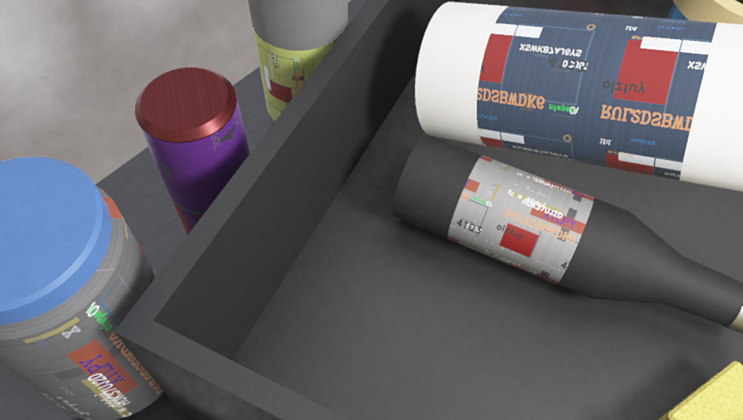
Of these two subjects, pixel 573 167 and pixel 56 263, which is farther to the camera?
pixel 573 167

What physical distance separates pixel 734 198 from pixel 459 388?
0.836ft

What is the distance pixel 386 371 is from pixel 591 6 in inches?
15.46

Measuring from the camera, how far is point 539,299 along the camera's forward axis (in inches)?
16.31

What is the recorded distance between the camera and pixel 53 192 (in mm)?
277

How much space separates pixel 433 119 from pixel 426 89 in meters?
0.021

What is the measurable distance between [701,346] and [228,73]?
73.9 centimetres

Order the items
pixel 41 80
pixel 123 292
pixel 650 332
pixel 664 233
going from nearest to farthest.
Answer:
pixel 123 292 < pixel 650 332 < pixel 664 233 < pixel 41 80

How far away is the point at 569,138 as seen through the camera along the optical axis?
0.358 m

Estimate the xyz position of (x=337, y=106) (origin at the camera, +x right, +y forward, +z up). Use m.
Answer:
(-0.021, 0.387, 0.064)

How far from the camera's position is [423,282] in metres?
0.420

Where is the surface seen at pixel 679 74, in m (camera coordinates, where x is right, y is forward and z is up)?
(0.156, 0.321, 0.069)

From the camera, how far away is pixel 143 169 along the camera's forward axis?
1.546ft

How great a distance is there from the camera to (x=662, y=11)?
57.5cm

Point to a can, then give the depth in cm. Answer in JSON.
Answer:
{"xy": [193, 136], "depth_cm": 32.0}

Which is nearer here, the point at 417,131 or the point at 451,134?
the point at 451,134

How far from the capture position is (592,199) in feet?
1.288

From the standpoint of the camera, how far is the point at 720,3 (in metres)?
0.461
